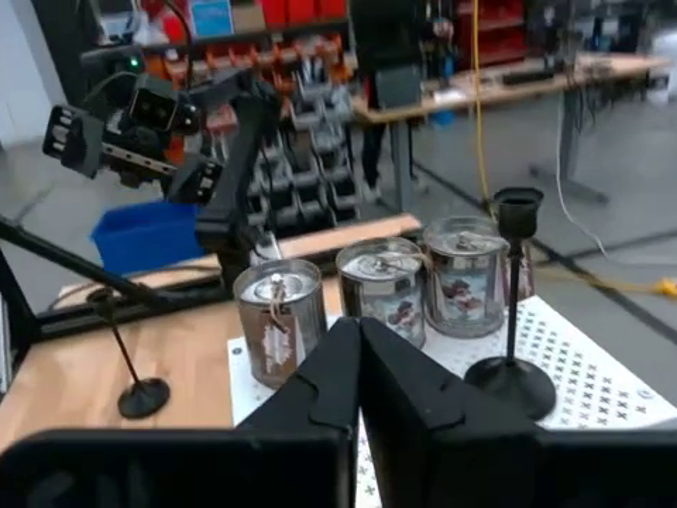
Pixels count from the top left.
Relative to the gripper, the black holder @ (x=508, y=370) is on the right.
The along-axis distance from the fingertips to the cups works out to 24.9 centimetres.
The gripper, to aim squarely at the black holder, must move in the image down.
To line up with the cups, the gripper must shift right.
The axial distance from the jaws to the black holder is 20.3 centimetres.
